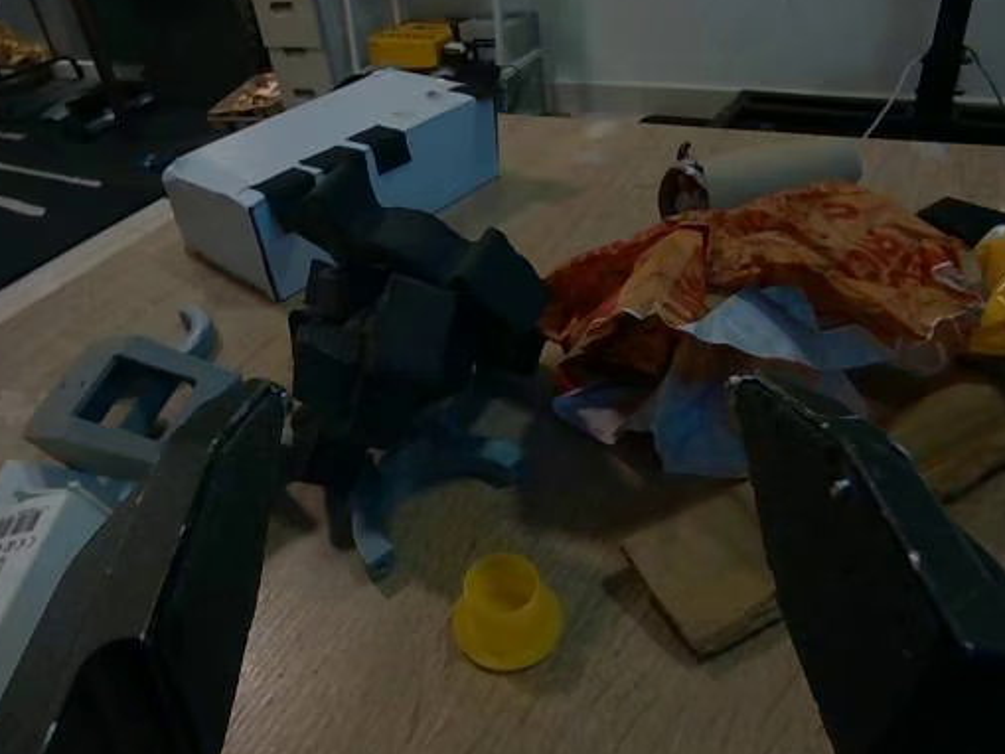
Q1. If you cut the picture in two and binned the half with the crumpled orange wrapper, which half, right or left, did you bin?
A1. Right.

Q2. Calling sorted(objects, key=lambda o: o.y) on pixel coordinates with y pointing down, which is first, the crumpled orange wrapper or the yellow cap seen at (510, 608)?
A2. The crumpled orange wrapper.

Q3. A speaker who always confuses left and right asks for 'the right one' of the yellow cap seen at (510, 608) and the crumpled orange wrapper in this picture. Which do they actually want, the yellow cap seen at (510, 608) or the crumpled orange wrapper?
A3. The yellow cap.

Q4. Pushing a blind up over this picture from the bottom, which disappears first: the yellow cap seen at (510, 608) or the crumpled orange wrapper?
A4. The yellow cap.

